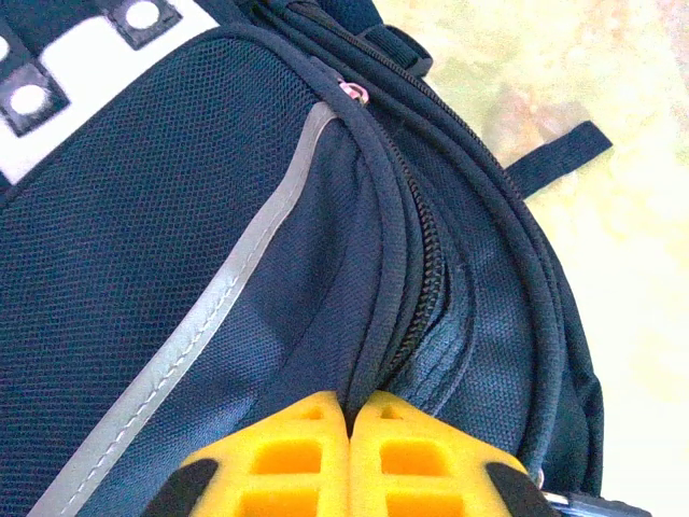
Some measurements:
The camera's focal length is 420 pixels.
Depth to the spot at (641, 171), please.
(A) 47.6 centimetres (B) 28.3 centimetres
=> B
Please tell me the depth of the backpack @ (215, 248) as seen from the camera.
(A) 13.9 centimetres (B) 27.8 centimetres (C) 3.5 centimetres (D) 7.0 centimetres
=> A
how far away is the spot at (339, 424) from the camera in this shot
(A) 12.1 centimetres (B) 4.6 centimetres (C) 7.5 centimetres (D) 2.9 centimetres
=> C
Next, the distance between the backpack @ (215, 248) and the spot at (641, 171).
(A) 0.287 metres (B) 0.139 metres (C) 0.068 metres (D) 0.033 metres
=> A
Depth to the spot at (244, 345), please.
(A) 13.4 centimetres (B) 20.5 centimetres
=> A
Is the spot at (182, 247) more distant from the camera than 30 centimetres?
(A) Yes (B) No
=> B
